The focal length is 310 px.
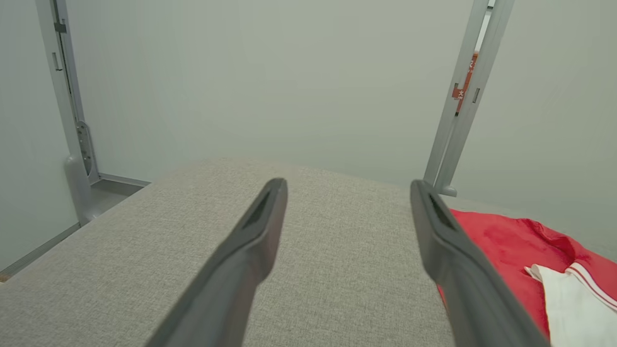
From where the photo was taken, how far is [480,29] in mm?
630

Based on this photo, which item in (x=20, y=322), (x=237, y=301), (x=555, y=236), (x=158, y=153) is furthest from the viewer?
(x=158, y=153)

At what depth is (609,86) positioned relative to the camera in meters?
0.605

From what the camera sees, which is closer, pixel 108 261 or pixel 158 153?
pixel 108 261

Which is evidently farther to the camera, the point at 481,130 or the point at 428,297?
the point at 481,130

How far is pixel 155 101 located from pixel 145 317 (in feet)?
2.423

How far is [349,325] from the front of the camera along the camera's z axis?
25.0 centimetres

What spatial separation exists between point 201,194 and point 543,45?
73.5 cm

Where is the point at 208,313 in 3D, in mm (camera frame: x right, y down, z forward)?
(-20, 28, 63)

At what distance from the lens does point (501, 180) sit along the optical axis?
0.748 meters

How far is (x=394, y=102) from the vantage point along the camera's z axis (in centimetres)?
73.2

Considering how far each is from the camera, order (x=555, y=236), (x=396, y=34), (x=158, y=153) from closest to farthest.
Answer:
(x=555, y=236) < (x=396, y=34) < (x=158, y=153)

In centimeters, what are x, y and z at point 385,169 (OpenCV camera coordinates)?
(20.5, -1.2, 80.9)

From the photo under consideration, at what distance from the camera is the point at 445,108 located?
71.1 centimetres

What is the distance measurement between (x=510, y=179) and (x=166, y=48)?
92.9 centimetres

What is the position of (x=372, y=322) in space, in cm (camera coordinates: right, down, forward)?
(5.3, 12.4, 25.2)

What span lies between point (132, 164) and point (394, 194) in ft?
2.711

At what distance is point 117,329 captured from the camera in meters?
0.241

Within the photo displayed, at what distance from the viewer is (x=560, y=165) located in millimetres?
699

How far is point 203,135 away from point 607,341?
0.878m

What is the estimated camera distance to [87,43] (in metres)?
0.828

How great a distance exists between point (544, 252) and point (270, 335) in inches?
12.90
